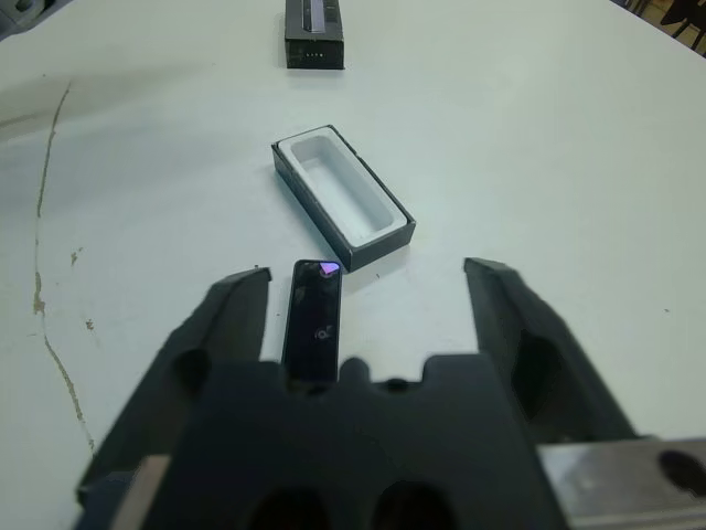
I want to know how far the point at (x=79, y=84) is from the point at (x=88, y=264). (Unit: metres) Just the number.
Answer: 0.193
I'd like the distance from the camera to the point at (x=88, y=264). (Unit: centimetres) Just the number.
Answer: 19.0
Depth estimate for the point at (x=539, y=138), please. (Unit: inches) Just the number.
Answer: 11.5
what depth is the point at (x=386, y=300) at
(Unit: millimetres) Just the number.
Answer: 196
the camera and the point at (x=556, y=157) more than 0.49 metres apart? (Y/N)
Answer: N
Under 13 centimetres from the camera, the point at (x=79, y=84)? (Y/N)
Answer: N
